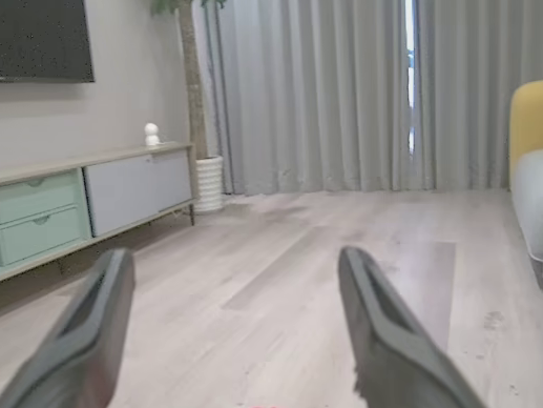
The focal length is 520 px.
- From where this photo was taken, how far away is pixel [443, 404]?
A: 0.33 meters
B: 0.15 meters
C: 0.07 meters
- C
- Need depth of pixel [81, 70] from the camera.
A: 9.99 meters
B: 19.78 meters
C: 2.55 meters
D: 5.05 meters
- C
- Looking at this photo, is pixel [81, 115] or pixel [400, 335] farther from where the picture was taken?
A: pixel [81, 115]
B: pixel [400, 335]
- A
